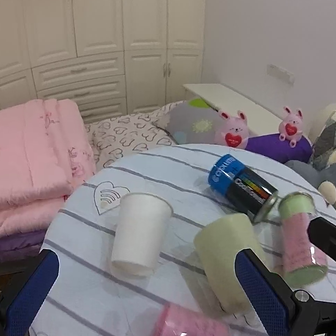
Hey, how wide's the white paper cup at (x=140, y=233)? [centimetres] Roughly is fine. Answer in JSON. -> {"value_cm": 6}
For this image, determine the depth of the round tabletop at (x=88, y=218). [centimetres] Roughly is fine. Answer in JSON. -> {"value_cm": 32}
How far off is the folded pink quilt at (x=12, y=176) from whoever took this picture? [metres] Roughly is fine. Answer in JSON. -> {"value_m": 0.65}
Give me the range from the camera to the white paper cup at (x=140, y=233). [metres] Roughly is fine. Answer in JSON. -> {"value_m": 0.24}
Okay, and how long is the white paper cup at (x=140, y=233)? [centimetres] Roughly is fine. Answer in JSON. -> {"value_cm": 10}
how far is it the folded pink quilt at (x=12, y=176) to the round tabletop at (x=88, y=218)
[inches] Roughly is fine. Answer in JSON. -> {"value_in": 20}
